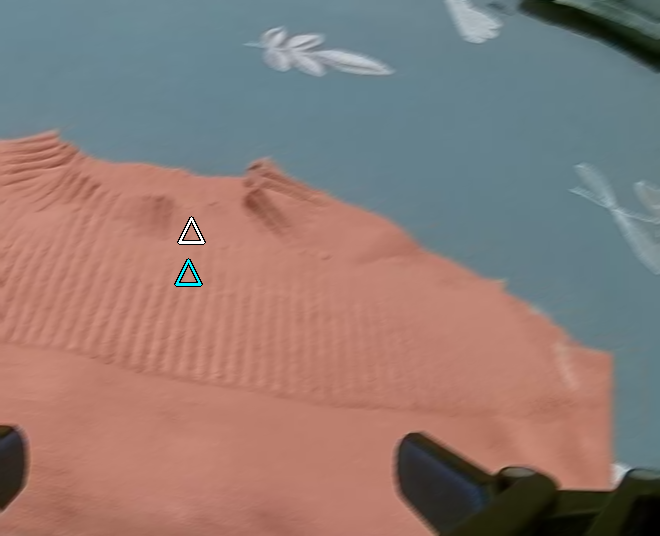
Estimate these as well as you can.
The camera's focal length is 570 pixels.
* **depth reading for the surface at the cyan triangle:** 26.0 cm.
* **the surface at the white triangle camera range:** 28.9 cm.
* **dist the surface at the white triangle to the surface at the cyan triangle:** 3.7 cm.
